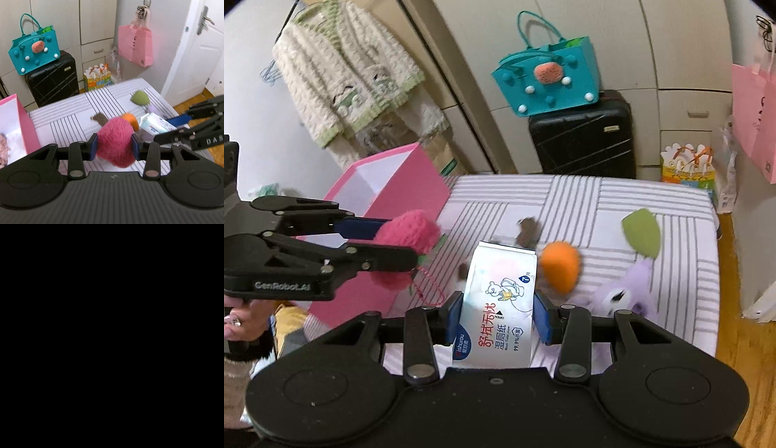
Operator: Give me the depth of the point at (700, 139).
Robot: Depth: 742 mm.
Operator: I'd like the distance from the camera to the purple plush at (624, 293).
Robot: 182 mm or so.
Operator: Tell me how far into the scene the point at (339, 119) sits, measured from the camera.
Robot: Roughly 758 mm.
